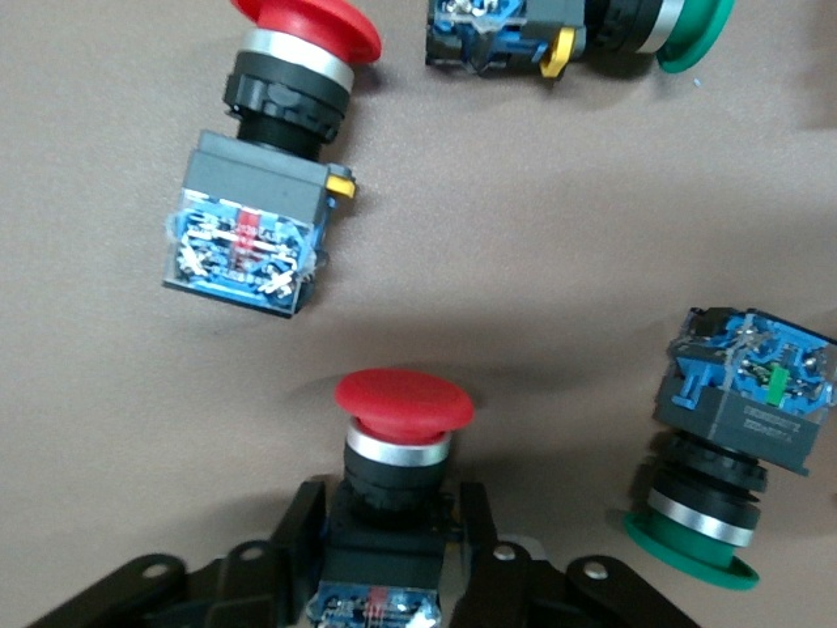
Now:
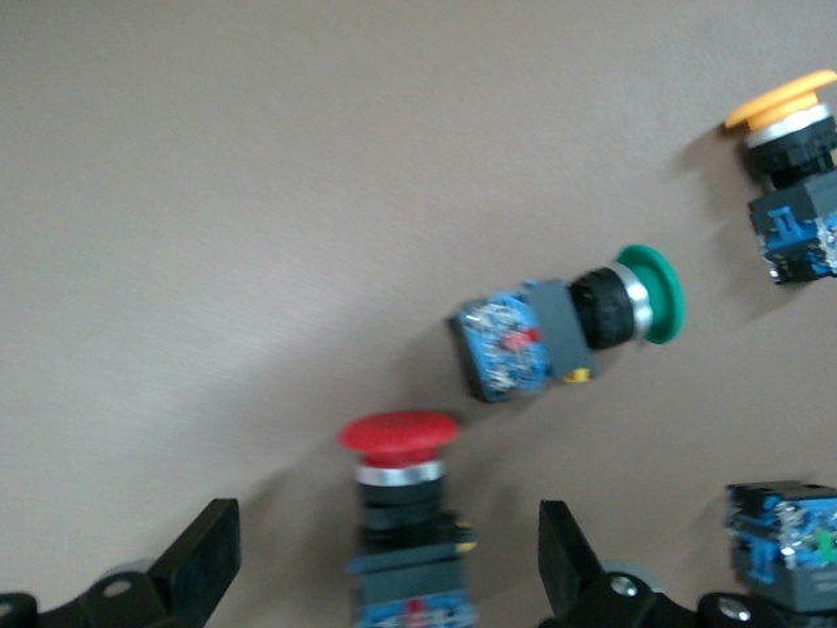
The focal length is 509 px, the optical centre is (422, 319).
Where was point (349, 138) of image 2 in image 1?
out of view
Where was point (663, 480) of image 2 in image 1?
[618, 270]
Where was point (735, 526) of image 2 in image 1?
[679, 351]
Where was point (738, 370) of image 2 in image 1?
[764, 184]
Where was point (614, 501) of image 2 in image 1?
[549, 268]
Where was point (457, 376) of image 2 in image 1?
[416, 38]
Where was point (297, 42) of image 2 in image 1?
out of view
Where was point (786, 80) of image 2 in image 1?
out of view
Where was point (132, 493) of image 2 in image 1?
out of view
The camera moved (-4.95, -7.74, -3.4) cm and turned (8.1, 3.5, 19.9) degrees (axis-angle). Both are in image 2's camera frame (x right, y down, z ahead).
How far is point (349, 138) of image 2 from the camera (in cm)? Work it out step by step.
In image 1: out of view, so can't triangulate
Depth by eye ≈ 19.6 cm
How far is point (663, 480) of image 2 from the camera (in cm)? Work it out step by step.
In image 1: (618, 270)
Lens distortion: small
With the camera's turn undone = (618, 270) rotated by (-8.1, -3.5, -19.9) degrees = (566, 284)
Parallax in y = 284 - 480 = -196 px
Pixels from centre = 284 - 319 = -35 px
Depth = (focal length · move down - pixels from centre · move ahead) / parallax = (509 · (-7.74) - (-35) · (-3.4)) / (-196) = (-3939.66 - 119) / (-196) = -4058.66 / (-196) = 20.7 cm
